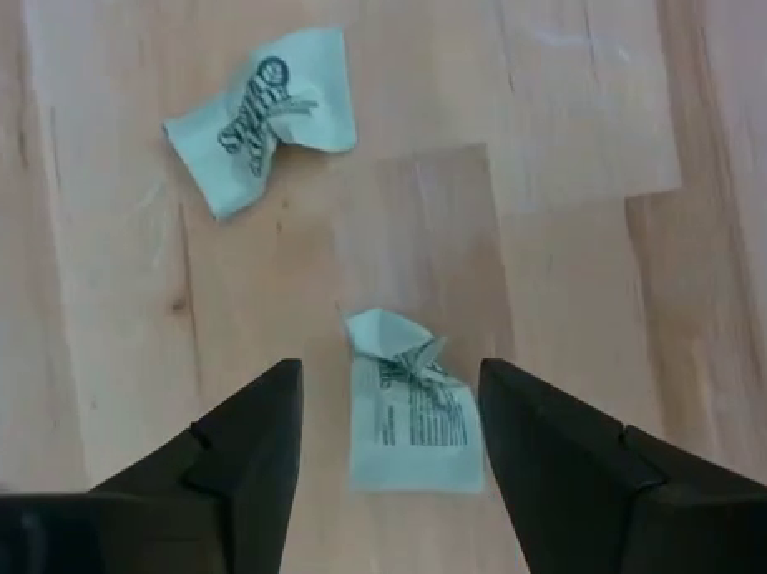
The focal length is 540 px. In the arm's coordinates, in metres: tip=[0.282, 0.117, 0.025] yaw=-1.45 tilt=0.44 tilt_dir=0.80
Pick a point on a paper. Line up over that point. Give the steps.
Paper: at (415, 422)
Where the gripper would land: (429, 364)
Offset right in the picture: about -0.004 m
Offset up in the picture: about -0.015 m
Picture right, in the arm's axes = (cos(yaw), sin(yaw)) = (cos(-1.45), sin(-1.45)) = (0.121, -0.993)
Picture up, in the arm's axes = (-sin(yaw), cos(yaw)) = (0.993, 0.121)
Move = offset right * picture right + offset up * picture up = -0.004 * (0.121, -0.993) + (-0.015) * (0.993, 0.121) = (-0.015, 0.002) m
Target = tip + move = (0.282, 0.117) + (-0.015, 0.002) = (0.267, 0.119) m
Distance to move = sqrt((-0.015)^2 + 0.002^2) = 0.015 m
Already lined up (within 0.02 m)? 0.015 < 0.02, so yes
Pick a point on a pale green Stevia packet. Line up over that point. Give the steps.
Pale green Stevia packet: at (283, 105)
Where the gripper would land: (429, 364)
Offset right in the picture: about -0.039 m
Offset up in the picture: about 0.069 m
Picture right, in the arm's axes = (cos(yaw), sin(yaw)) = (cos(-1.45), sin(-1.45)) = (0.121, -0.993)
Picture up, in the arm's axes = (-sin(yaw), cos(yaw)) = (0.993, 0.121)
Move = offset right * picture right + offset up * picture up = -0.039 * (0.121, -0.993) + 0.069 * (0.993, 0.121) = (0.064, 0.047) m
Target = tip + move = (0.282, 0.117) + (0.064, 0.047) = (0.346, 0.164) m
Distance to move = sqrt(0.064^2 + 0.047^2) = 0.079 m
Already lined up (within 0.02 m)? 0.079 >= 0.02, so no
